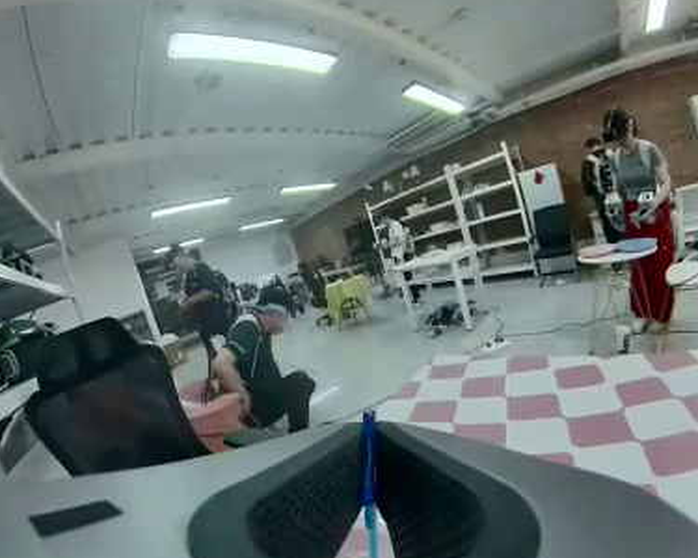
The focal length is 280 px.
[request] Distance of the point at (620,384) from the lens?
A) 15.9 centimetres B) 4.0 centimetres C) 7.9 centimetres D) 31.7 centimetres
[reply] D
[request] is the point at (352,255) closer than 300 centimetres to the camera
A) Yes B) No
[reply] B
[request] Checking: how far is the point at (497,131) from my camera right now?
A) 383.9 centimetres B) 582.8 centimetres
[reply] A
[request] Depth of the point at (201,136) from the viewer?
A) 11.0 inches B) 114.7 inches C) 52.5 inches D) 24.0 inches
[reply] B
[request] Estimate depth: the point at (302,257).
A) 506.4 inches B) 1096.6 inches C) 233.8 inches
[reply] C
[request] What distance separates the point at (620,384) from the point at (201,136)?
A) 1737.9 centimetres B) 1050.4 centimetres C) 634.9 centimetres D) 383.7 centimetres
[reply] D
